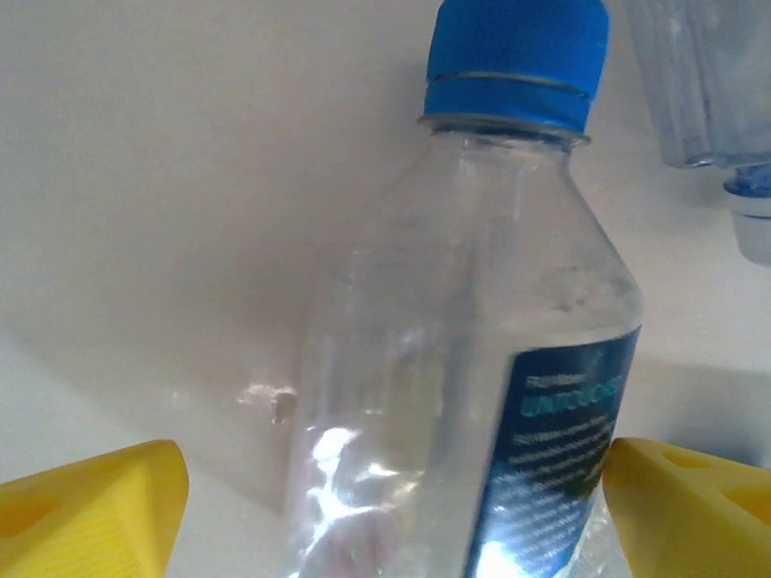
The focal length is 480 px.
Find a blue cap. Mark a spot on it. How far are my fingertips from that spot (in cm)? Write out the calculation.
Where the fingertips would meet: at (394, 464), depth ≈ 9.4 cm
Blue cap: at (510, 60), depth ≈ 7.4 cm
Ahead = object depth - fingertip depth = 7.4 - 9.4 = -2.0 cm
Right of the fingertips ≈ 1.8 cm
Down from the fingertips ≈ -7.1 cm
Total distance = sqrt(ahead^2 + right^2 + down^2) = sqrt((-2.0)^2 + 1.8^2 + (-7.1)^2) = 7.6 cm
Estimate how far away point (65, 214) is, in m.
0.11
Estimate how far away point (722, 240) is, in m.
0.13
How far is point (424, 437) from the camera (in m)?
0.08
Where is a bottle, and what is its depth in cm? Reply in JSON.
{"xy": [475, 325], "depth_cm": 7.3}
